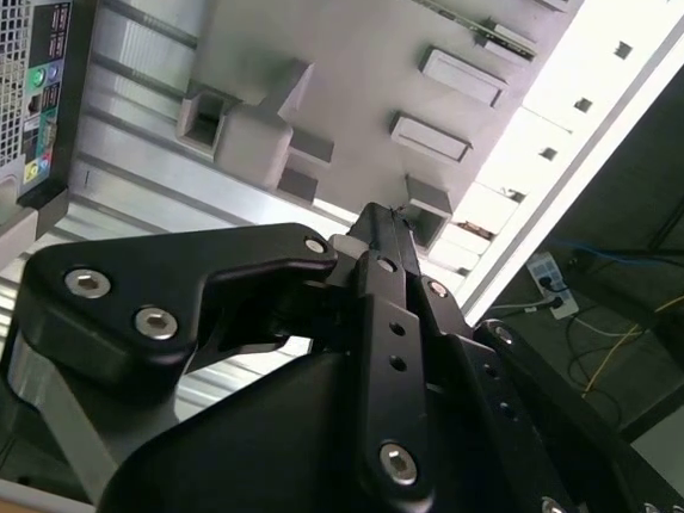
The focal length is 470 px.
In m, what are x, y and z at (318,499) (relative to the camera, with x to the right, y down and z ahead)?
(-0.003, 0.032, 0.062)

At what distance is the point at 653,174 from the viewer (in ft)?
3.837

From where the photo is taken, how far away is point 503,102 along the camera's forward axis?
0.321m

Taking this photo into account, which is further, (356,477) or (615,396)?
(615,396)

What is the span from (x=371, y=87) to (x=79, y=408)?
0.297 m

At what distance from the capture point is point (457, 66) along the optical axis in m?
0.304

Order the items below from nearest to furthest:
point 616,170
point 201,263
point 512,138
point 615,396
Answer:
point 201,263
point 512,138
point 616,170
point 615,396

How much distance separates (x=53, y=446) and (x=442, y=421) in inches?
2.66

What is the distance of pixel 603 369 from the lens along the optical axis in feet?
5.074

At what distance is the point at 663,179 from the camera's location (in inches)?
46.17

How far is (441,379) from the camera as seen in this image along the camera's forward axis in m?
0.100

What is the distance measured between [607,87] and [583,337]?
134.6cm

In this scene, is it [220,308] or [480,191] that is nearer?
[220,308]

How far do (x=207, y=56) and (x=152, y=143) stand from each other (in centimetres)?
8.4

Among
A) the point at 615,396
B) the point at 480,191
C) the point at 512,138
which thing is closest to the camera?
the point at 512,138

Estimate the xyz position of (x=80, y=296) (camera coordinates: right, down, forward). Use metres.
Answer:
(-0.038, 0.006, 0.069)

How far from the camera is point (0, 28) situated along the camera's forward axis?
0.246m

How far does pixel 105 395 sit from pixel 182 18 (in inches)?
12.25

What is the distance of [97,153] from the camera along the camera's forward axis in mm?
368

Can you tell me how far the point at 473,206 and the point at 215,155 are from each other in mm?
231

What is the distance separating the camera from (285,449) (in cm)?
6.6

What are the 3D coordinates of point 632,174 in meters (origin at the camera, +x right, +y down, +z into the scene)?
(0.733, -0.207, 1.173)

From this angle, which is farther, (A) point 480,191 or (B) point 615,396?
(B) point 615,396
